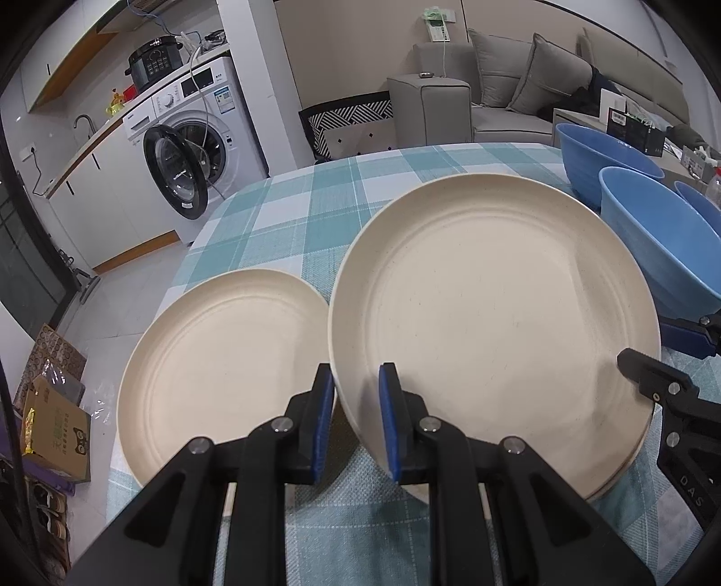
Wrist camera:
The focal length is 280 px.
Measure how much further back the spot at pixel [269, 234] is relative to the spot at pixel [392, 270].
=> 6.0 inches.
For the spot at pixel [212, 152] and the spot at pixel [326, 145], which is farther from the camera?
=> The spot at pixel [326, 145].
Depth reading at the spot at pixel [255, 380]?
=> 7.0 inches.
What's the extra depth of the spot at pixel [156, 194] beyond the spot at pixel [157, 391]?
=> 38.3 inches.
